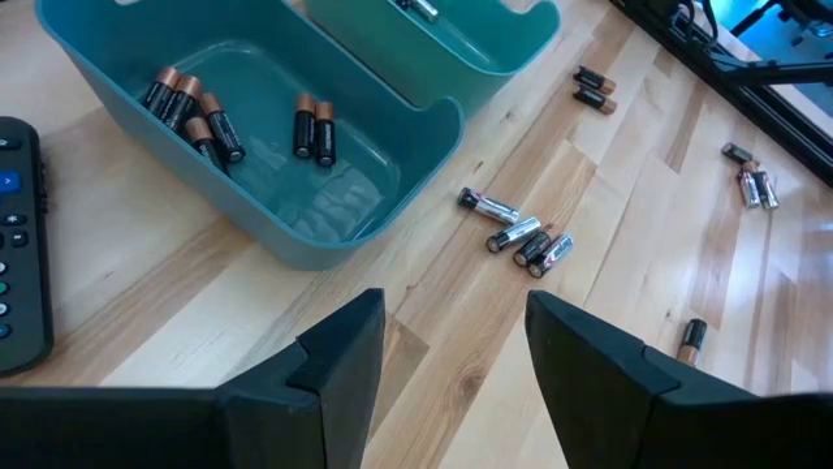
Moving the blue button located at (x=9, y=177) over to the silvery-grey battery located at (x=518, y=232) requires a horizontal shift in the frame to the right.
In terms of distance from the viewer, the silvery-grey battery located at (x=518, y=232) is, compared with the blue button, farther.
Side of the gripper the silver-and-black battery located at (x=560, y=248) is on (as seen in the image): right
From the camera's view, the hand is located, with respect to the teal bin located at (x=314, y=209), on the right.
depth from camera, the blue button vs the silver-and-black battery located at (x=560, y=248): closer
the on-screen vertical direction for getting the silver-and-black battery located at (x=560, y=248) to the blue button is up
